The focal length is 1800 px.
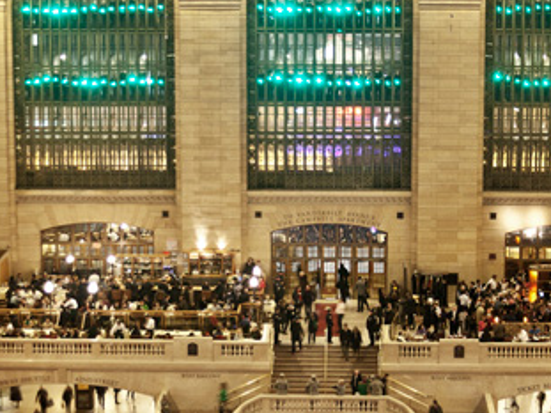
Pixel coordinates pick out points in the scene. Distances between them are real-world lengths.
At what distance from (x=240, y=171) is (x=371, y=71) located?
18.1ft

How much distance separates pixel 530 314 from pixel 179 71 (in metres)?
14.1

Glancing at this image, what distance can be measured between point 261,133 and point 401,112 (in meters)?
4.76

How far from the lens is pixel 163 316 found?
56048 mm

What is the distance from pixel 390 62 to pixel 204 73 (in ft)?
20.5

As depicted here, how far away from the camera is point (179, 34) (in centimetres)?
5962

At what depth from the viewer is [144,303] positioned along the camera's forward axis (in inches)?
2243

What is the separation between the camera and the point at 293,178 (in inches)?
2404

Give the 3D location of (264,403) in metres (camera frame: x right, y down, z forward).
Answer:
(-0.31, 5.75, 52.72)

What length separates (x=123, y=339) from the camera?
54019 mm

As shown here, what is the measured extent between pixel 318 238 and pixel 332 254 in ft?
2.41

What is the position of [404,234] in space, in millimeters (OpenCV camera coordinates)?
(4364, 956, 60778)

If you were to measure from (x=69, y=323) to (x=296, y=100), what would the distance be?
11.2 m

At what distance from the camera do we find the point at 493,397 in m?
53.8

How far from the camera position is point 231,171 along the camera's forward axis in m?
60.3

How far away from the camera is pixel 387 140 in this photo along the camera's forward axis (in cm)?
6074

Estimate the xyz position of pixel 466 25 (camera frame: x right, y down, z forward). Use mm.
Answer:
(6265, -5920, 58957)

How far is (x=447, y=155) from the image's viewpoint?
59.8 m
